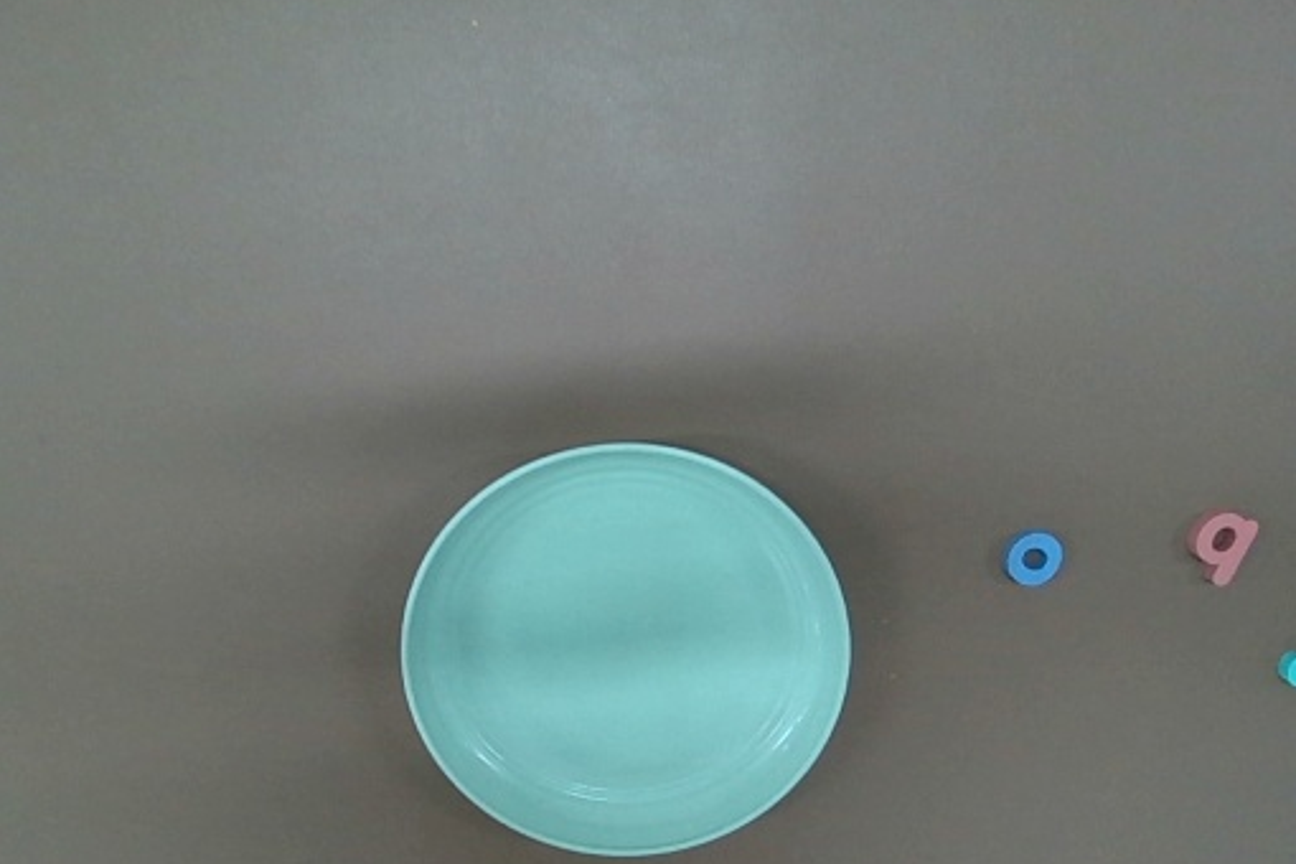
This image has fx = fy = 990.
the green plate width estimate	7.7 inches.
